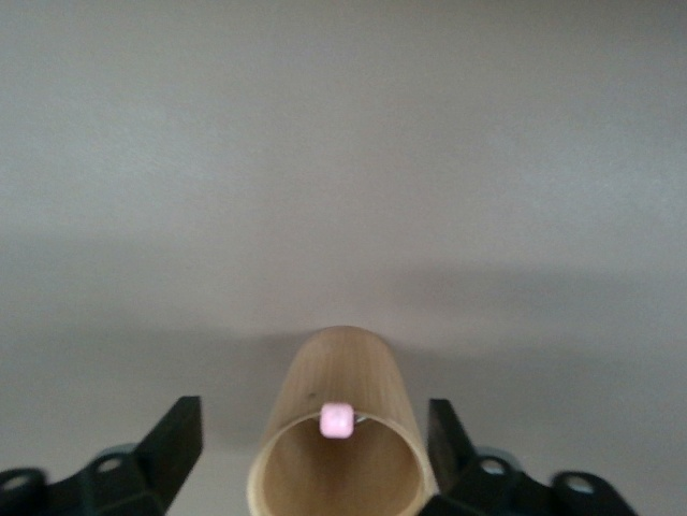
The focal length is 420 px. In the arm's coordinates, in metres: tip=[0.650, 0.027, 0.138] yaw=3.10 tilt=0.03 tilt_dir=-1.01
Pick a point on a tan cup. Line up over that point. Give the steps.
Tan cup: pixel (341, 388)
Spot straight below the gripper: (332, 327)
Offset right in the image ≈ 0.008 m
Offset up in the image ≈ -0.007 m
Image right, in the arm's axes = (cos(yaw), sin(yaw)) = (cos(3.10), sin(3.10)) = (-0.999, 0.042)
Image up, in the arm's axes = (-sin(yaw), cos(yaw)) = (-0.042, -0.999)
Move = offset right * image right + offset up * image up = 0.008 * (-0.999, 0.042) + (-0.007) * (-0.042, -0.999) = (-0.008, 0.007) m
Goal = tip + move = (0.650, 0.027) + (-0.008, 0.007) = (0.642, 0.034) m
Distance to move = sqrt((-0.008)^2 + 0.007^2) = 0.011 m
Lined up already (within 0.02 m)? 0.011 < 0.02, so yes
